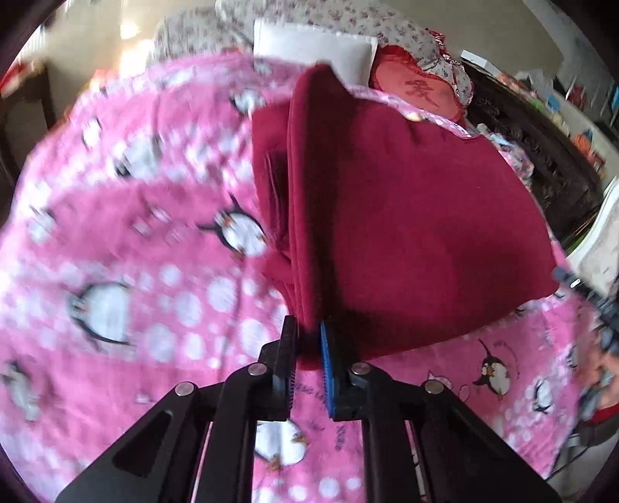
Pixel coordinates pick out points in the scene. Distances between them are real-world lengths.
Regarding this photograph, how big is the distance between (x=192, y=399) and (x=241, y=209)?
14.9 cm

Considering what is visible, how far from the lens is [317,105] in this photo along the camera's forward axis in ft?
0.53

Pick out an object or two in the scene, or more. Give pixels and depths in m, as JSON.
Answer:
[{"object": "bed", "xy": [135, 232], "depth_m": 0.142}]

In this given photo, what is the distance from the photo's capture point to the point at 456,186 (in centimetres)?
19.7

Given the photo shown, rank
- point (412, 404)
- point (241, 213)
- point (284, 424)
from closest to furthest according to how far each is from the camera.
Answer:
1. point (412, 404)
2. point (284, 424)
3. point (241, 213)

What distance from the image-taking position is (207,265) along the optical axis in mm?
154

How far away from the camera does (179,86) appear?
0.18m

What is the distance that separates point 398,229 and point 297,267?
0.08 m

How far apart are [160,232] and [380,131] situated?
212 mm

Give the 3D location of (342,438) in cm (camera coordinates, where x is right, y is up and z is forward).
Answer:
(2.1, -10.9, 11.4)

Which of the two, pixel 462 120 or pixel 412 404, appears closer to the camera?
pixel 412 404

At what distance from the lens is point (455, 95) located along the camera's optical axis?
24.87 inches

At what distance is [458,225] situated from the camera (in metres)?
0.18

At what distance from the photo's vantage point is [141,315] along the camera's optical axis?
0.12 meters

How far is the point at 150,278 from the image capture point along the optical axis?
135 mm

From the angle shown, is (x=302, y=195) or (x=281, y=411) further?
(x=302, y=195)

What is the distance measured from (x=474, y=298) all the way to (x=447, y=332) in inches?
1.52

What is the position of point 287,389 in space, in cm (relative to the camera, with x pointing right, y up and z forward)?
(-0.7, -4.4, 7.2)
